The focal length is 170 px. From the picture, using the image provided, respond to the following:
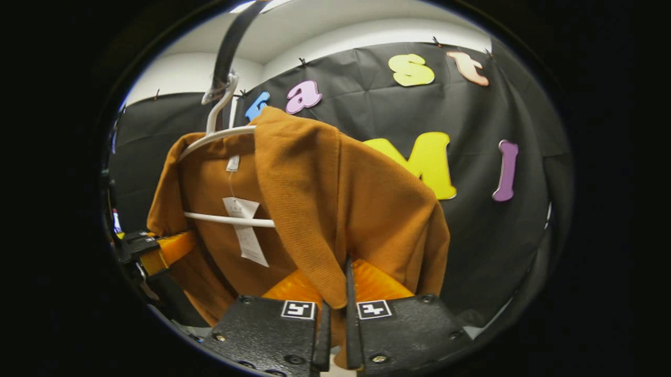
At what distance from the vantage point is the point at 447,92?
417mm

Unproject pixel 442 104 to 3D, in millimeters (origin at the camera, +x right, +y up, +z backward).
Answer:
(391, 376, -445)

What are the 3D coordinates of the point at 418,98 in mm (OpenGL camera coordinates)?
(308, 410, -481)

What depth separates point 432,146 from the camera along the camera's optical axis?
50.4 centimetres

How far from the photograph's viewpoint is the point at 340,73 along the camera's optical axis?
1.930 ft

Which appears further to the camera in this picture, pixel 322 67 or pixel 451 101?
pixel 322 67

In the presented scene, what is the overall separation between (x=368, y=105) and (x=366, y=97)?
4.9 centimetres

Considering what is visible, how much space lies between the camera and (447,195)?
512 millimetres

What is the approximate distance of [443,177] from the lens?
50.8 centimetres

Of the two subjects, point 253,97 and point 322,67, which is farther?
point 253,97

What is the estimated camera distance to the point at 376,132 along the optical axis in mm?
589

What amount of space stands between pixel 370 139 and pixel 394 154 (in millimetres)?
115

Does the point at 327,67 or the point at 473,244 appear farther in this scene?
the point at 327,67

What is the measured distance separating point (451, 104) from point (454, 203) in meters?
0.427

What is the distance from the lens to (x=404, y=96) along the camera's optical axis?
0.505 metres

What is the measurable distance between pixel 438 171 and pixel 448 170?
42mm

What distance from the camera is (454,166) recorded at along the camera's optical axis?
1.580 ft
